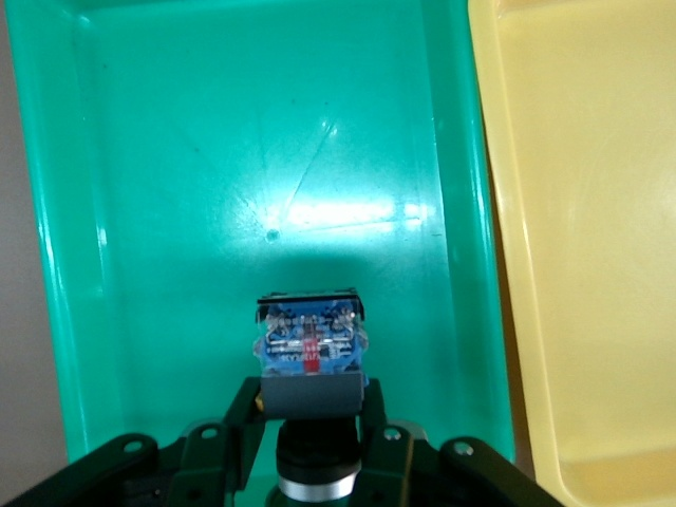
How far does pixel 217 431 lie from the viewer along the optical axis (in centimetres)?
11.8

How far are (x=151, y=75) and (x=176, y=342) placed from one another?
163mm

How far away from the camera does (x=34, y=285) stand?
249 millimetres

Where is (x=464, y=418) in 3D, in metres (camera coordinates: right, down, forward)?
(0.077, 0.102, 0.253)

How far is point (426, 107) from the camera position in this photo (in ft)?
0.81

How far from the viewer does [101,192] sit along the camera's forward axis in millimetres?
246

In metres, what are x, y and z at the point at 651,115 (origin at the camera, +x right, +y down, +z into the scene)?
(0.191, -0.086, 0.249)

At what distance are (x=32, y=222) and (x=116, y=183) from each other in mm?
58

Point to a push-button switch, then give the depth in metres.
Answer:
(312,350), 0.133 metres

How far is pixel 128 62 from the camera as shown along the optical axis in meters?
0.24

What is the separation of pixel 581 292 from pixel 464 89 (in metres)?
0.14

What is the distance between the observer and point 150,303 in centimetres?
24.9

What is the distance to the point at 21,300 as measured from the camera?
0.25 metres

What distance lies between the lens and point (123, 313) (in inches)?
9.79

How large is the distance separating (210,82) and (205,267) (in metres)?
0.11
